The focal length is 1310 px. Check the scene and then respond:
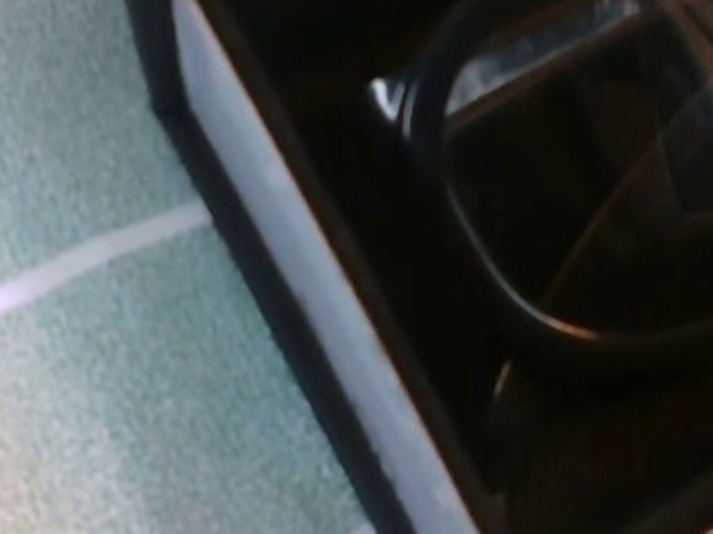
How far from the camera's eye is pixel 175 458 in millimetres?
148

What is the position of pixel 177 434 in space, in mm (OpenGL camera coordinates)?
(-20, -19, -149)

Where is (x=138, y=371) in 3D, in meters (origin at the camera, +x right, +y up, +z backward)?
(-0.025, -0.012, -0.150)

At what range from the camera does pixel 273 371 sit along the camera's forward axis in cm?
15.1

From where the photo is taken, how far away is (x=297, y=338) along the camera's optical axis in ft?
0.491

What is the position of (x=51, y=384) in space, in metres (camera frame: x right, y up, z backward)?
(-0.034, -0.013, -0.150)

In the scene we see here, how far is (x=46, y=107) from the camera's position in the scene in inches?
6.20

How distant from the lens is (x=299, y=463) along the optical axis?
0.148 m

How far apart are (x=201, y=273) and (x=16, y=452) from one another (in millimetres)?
29

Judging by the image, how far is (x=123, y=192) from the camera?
15.5 centimetres

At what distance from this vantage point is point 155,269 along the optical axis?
0.503 feet

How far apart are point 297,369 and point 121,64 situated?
0.141ft

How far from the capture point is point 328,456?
0.149 metres

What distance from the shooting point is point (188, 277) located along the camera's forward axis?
153 mm
